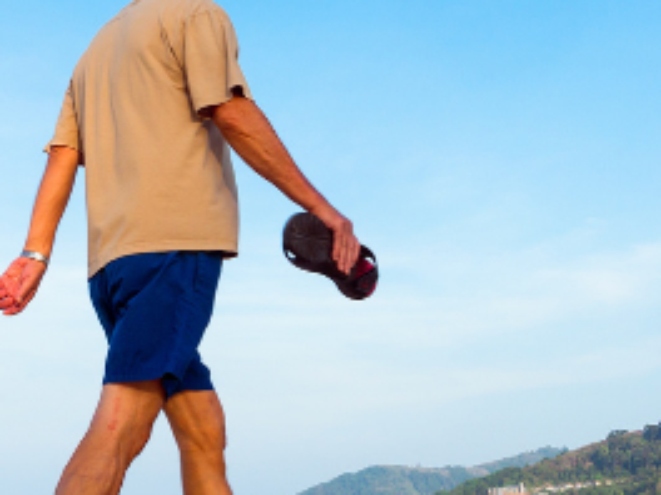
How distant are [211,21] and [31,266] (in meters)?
0.72

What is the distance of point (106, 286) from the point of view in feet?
8.45

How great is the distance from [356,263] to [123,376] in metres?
0.60

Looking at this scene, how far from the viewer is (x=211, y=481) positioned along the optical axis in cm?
273

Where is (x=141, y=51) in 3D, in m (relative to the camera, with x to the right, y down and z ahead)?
(-0.46, -0.47, 2.70)

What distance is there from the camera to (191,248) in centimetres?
251

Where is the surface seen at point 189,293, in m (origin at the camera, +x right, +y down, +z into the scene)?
(-0.32, 0.10, 2.49)

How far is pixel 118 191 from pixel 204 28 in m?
0.43

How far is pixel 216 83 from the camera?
260 centimetres

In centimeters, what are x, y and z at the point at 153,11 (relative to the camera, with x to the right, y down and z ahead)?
(-43, -57, 273)

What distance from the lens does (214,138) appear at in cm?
272

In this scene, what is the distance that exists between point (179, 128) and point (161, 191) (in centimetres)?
17

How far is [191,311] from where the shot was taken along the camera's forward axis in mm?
2498

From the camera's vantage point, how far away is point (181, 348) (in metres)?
2.47

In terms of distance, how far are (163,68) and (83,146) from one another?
32 centimetres

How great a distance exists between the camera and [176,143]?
2639 mm

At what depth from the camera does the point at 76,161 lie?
2.92 m

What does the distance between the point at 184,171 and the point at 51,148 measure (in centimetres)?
50
